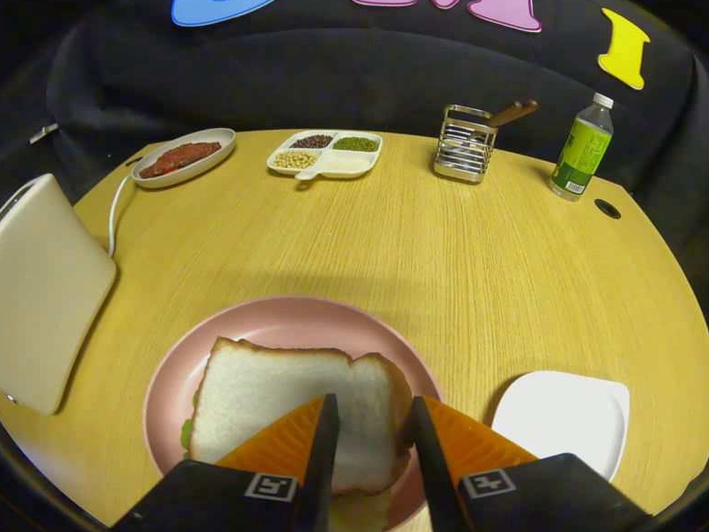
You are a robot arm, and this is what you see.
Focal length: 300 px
Q1. Which is at a greater distance from the camera, the point at (565, 277) or the point at (448, 175)?
A. the point at (448, 175)
B. the point at (565, 277)
A1. A

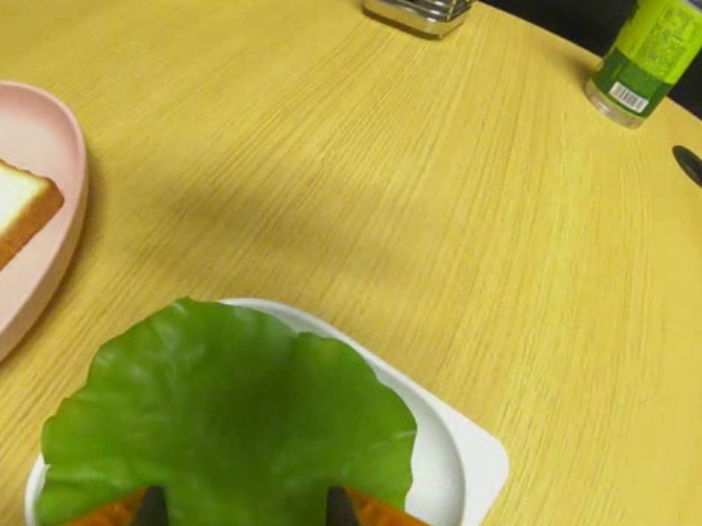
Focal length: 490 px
Q2. Which is at a greater distance from the camera, the point at (69, 117) or the point at (399, 439)?
A. the point at (69, 117)
B. the point at (399, 439)
A2. A

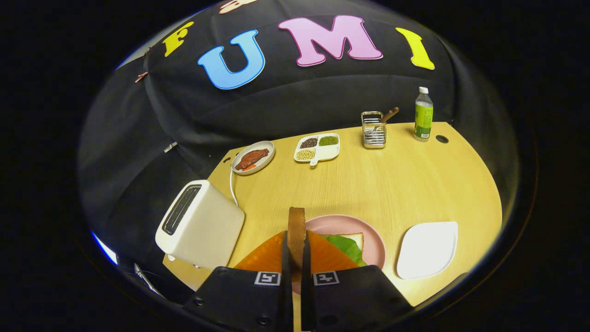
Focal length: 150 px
Q3. Which is at a greater distance from the camera, the point at (218, 153) or the point at (233, 191)?
A. the point at (233, 191)
B. the point at (218, 153)
A3. B

